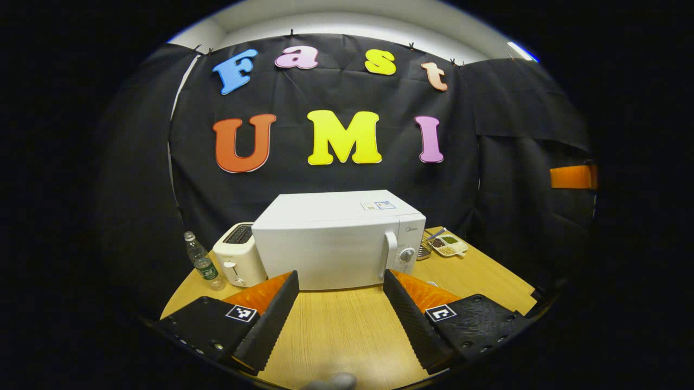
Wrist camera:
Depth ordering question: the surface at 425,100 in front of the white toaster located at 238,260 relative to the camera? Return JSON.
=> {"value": false}
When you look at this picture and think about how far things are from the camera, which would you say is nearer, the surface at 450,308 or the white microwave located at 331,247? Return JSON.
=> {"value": "surface at 450,308"}
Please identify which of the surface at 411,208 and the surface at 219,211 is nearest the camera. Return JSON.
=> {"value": "surface at 411,208"}
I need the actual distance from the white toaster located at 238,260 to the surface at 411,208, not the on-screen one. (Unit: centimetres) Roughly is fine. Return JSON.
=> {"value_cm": 46}
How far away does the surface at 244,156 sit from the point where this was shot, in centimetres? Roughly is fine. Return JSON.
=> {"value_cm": 64}
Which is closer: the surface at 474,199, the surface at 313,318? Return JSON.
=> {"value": "surface at 313,318"}
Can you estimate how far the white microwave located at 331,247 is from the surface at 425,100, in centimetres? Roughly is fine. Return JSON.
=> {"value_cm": 97}
